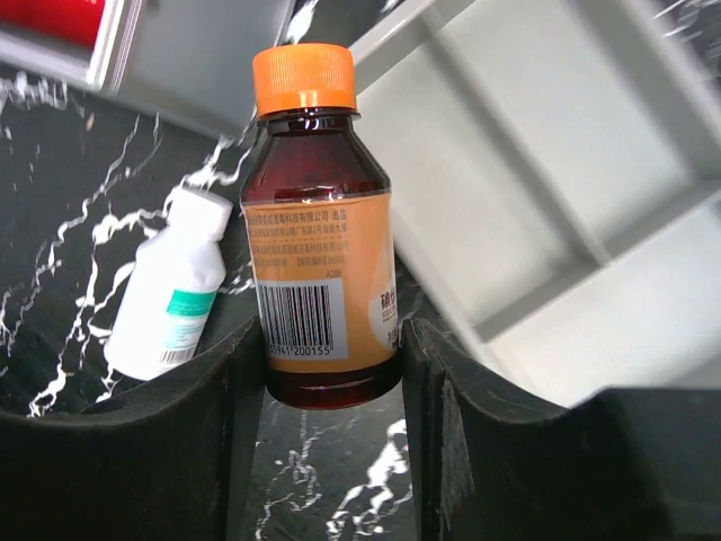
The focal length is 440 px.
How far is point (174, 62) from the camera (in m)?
0.159
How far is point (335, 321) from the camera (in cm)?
11.8
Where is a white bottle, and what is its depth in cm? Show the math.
Position in the image: (178, 273)
Edge pixels: (134, 270), (212, 301)
Apparent size = √((212 - 134)² + (301 - 270)²) = 84 px
Actual size ≈ 4.2 cm
Distance = focal length · actual size / apparent size = 440 · 4.2 / 84 = 22.0 cm
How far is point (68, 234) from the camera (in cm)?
27.1
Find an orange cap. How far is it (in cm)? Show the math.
Position in the image: (301, 76)
Edge pixels: (254, 81), (352, 75)
Apparent size = √((352 - 254)² + (81 - 75)²) = 98 px
Actual size ≈ 2.6 cm
Distance = focal length · actual size / apparent size = 440 · 2.6 / 98 = 11.7 cm
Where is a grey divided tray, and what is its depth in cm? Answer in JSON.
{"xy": [544, 132], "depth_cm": 22.1}
